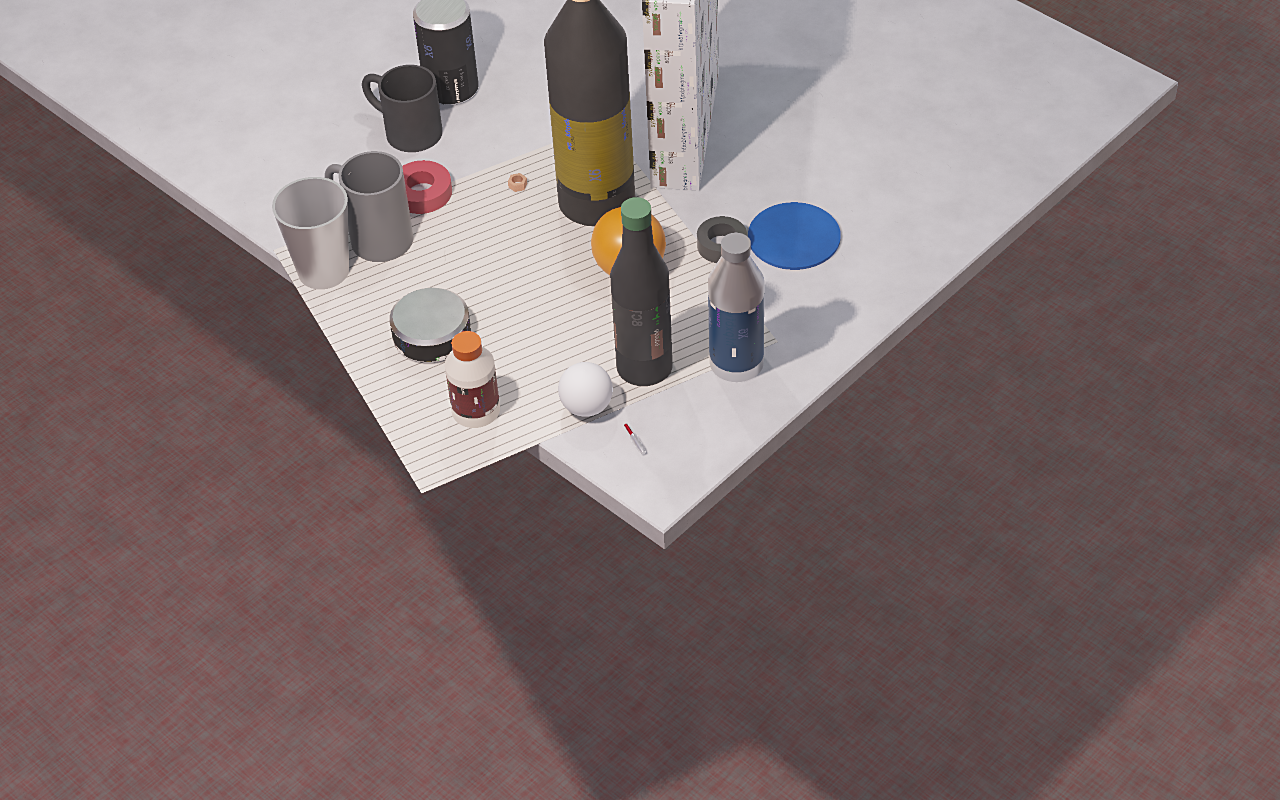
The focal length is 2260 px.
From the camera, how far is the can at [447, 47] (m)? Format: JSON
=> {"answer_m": 2.62}
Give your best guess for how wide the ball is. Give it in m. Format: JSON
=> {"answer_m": 0.06}
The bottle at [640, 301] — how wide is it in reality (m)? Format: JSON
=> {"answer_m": 0.06}
